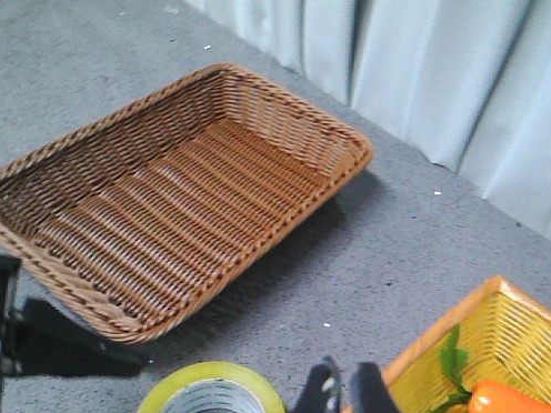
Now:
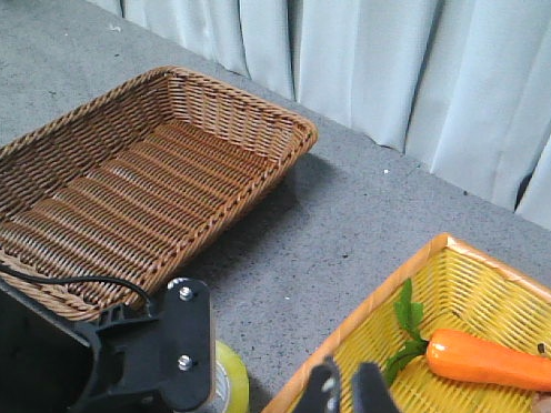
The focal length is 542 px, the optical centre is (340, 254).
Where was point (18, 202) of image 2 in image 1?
[64, 199]
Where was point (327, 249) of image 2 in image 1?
[371, 274]
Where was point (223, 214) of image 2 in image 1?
[273, 235]
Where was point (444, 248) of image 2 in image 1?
[497, 292]
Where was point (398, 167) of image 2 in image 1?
[450, 189]
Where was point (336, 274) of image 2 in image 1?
[378, 303]
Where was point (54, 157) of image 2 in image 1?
[105, 153]
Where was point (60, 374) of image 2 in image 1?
moved
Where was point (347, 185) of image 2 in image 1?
[395, 205]
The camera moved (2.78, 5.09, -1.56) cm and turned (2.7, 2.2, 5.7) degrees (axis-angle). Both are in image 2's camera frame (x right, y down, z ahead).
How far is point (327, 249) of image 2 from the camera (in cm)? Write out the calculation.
Match in image 1: (371, 274)
Lens distortion: small
With the camera's turn undone = (371, 274) rotated by (-2.7, -2.2, -5.7) degrees = (353, 297)
Shift in y = 297 − 249 = 48 px
Pixels from centre = 297 − 254 = 43 px
Depth = (focal length × move down − pixels from centre × move ahead) / shift = (542 × 5.09 − 43 × (-1.56)) / 48 = (2758.78 − (-67.08)) / 48 = 2825.86 / 48 = 58.9 cm
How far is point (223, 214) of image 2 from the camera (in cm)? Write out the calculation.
Match in image 1: (273, 235)
Lens distortion: small
With the camera's turn undone = (273, 235) rotated by (-2.7, -2.2, -5.7) degrees = (252, 268)
Shift in y = 268 − 214 = 54 px
Pixels from centre = 268 − 254 = 14 px
Depth = (focal length × move down − pixels from centre × move ahead) / shift = (542 × 5.09 − 14 × (-1.56)) / 54 = (2758.78 − (-21.84)) / 54 = 2780.62 / 54 = 51.5 cm
